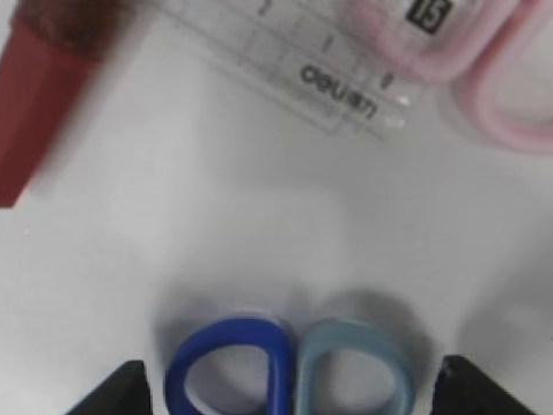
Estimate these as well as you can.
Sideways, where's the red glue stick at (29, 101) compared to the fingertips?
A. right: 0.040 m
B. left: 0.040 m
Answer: B. left: 0.040 m
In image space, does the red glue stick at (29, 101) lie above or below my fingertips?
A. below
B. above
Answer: B. above
